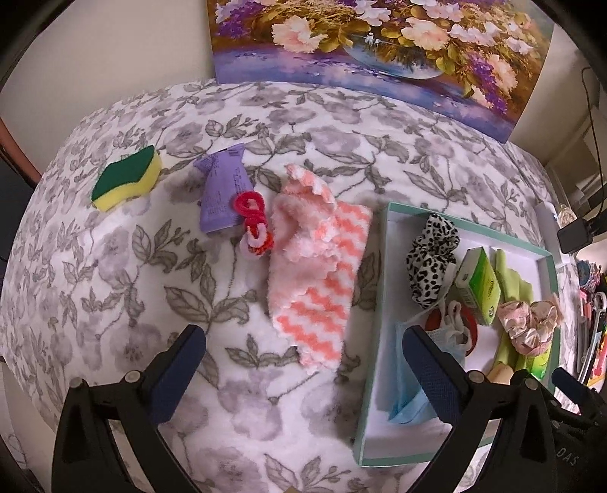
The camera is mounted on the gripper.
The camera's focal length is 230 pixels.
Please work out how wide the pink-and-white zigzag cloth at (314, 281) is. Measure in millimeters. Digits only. 73
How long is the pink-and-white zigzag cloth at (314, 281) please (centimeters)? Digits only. 12
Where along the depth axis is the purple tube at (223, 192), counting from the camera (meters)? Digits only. 0.21
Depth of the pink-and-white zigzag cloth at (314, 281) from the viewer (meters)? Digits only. 0.19
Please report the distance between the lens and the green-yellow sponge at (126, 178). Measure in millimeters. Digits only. 205
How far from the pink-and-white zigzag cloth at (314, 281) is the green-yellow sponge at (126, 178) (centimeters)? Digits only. 25
